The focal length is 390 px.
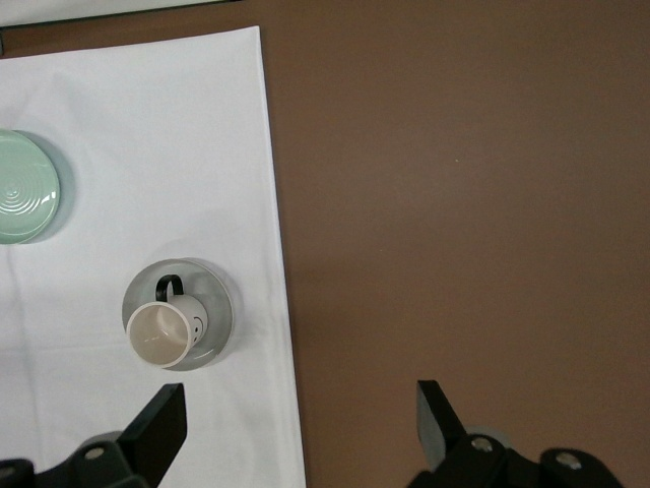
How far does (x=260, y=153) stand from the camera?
0.618 metres

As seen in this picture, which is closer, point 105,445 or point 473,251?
point 105,445

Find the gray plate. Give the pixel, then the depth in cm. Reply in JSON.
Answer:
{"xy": [218, 304], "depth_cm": 63.2}

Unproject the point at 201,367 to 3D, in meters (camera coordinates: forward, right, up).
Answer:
(0.646, -0.208, -0.201)

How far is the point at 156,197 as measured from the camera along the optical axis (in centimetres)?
63.4

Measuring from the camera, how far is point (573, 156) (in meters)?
0.587

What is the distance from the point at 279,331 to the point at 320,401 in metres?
0.131

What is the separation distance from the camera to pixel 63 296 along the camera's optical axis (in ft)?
2.149

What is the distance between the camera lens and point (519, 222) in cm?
59.9

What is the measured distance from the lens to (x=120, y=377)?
658mm

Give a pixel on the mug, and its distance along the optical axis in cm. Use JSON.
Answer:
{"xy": [163, 330], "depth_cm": 63.2}

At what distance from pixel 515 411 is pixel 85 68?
34.59 inches

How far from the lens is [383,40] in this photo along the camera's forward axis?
597 millimetres

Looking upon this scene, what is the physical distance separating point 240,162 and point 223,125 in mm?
63

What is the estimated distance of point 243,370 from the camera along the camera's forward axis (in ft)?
2.108

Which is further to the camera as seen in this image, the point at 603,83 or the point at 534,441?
the point at 534,441

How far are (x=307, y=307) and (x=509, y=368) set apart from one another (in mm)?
332

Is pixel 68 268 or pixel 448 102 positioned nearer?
pixel 448 102

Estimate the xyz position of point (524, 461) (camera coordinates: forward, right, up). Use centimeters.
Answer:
(10.5, 5.3, -5.8)
